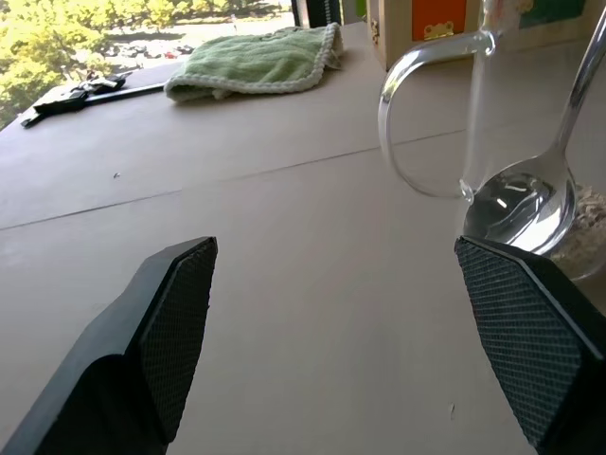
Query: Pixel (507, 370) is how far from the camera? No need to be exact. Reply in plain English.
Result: Pixel (507, 370) lies at roughly 0.08 m from the camera.
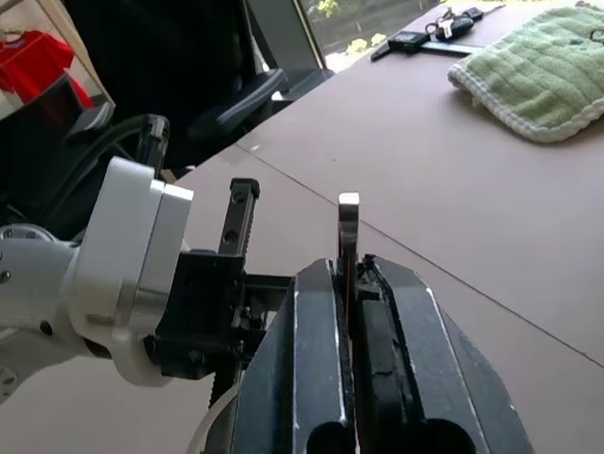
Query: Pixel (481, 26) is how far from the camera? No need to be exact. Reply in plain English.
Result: Pixel (481, 26) lies at roughly 0.58 m from the camera.
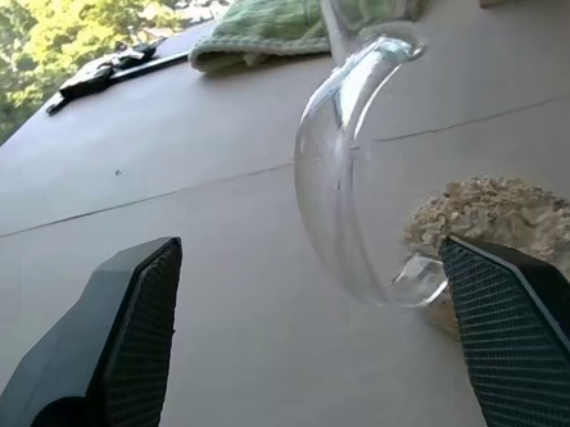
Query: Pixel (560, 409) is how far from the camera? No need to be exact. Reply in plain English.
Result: Pixel (560, 409) lies at roughly 0.06 m from the camera.
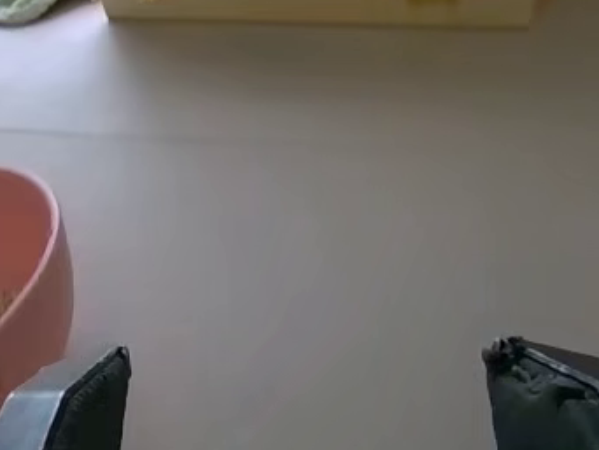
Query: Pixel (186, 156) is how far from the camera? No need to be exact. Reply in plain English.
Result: Pixel (186, 156) lies at roughly 0.33 m from the camera.
